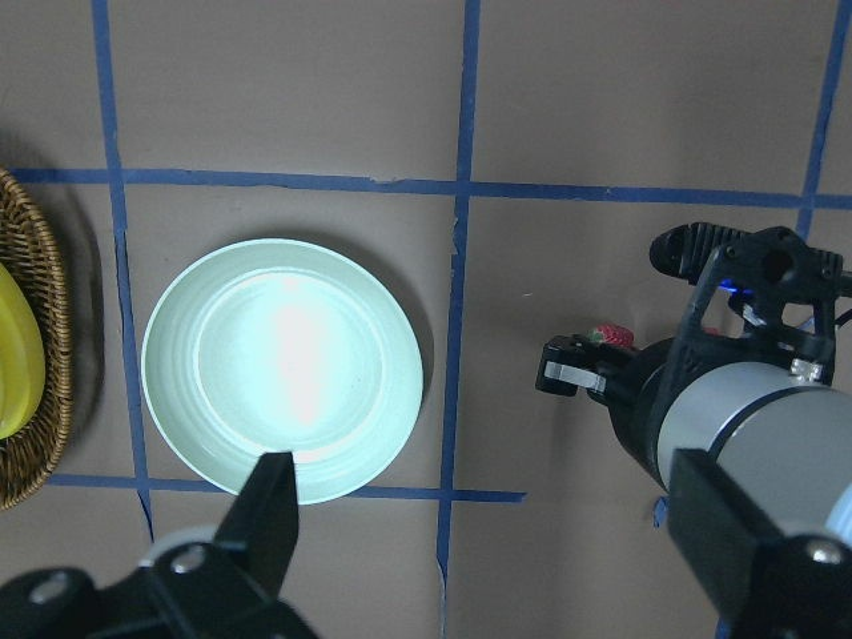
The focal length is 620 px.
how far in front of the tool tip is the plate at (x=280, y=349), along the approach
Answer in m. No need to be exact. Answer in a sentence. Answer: Only counting the approach direction, the plate at (x=280, y=349) is forward of the fingertip plane by 0.29 m.
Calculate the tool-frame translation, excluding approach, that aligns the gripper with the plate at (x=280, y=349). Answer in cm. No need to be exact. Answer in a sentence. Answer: The sideways and vertical offset from the gripper's axis to the plate at (x=280, y=349) is 13 cm to the left and 5 cm down.
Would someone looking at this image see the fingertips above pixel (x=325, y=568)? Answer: Yes.
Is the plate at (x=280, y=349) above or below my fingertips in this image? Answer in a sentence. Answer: The plate at (x=280, y=349) appears above the fingertips in the image.
